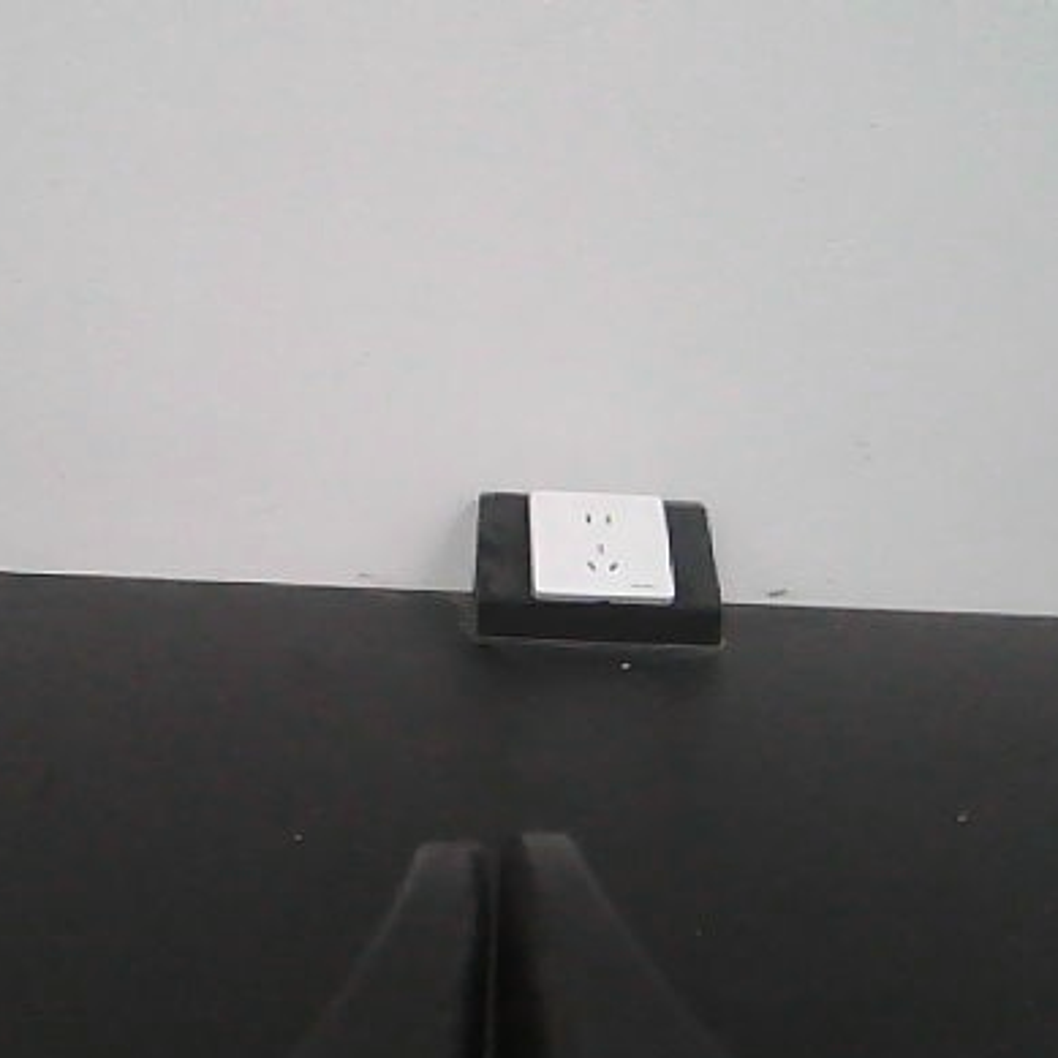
Planning a pinch grasp on the socket at (x=602, y=558): how wide is it in centimetres? Roughly is fine. Digits only.
8

Camera-to-socket at (x=602, y=558) range in centimetres? Roughly is fine. Digits only.
81

